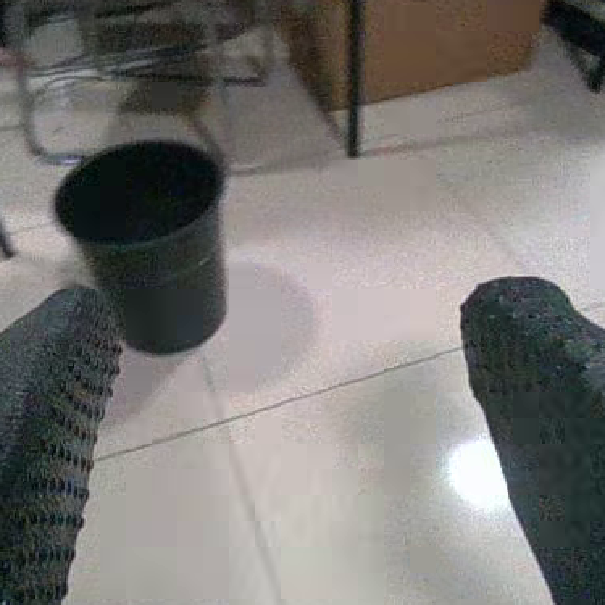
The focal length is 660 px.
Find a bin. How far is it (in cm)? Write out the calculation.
Position in the image: (144, 244)
Edges: (79, 249), (222, 245)
Apparent span = √((222 - 79)² + (249 - 245)²) = 143 px
Real span ≈ 19.8 cm
Distance = focal length × real span / apparent span = 660 × 19.8 / 143 = 91.4 cm
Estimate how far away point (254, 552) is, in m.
0.815
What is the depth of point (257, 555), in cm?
81.2
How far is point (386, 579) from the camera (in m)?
0.777
